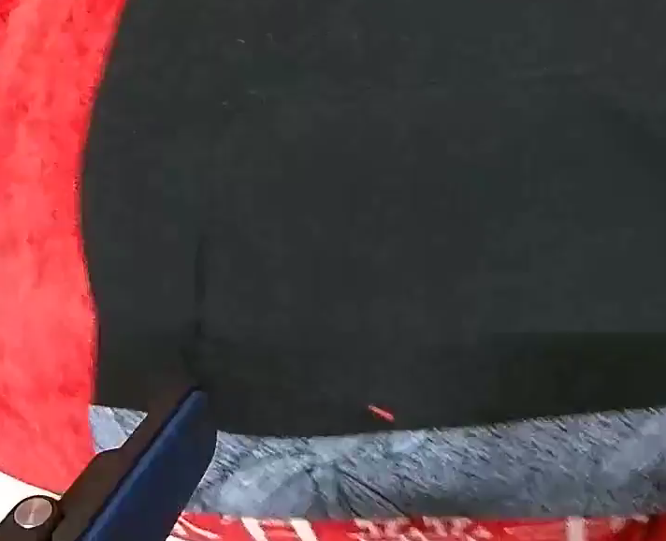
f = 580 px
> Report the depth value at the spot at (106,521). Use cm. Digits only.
7.6
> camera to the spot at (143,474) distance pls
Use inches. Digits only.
3.5
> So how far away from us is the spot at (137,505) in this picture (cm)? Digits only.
8.6
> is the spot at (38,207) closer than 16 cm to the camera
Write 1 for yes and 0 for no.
0
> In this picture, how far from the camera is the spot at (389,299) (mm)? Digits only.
178
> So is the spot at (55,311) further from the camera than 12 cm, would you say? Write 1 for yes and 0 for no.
1
